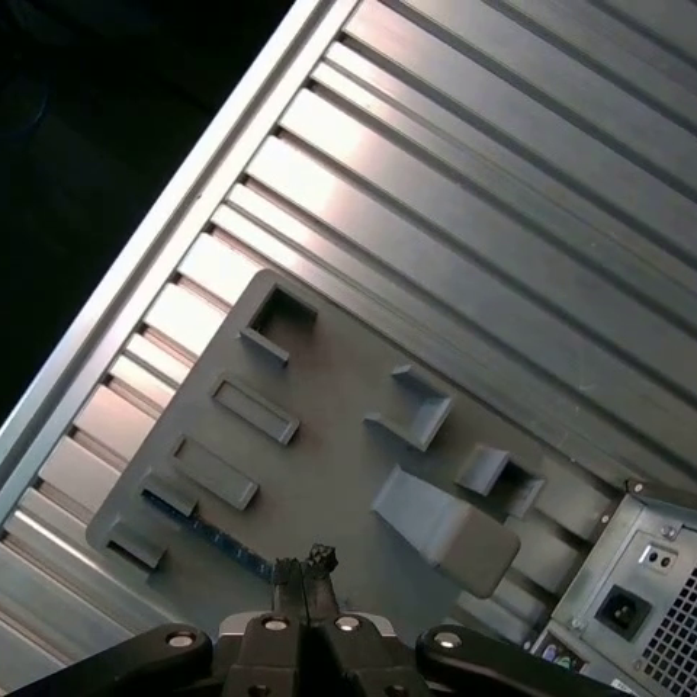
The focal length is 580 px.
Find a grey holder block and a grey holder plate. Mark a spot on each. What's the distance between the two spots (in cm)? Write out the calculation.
Grey holder block: at (455, 536), depth ~ 22.2 cm
Grey holder plate: at (276, 443), depth ~ 36.0 cm
Offset across the image ~ 6.8 cm
Depth offset = 36.0 - 22.2 = 13.8 cm
Straight-line distance = sqrt(offset across the image**2 + depth offset**2) = sqrt(6.8**2 + 13.8**2) = 15.4 cm
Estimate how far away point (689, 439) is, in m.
0.37
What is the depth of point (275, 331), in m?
0.37
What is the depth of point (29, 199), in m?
1.18
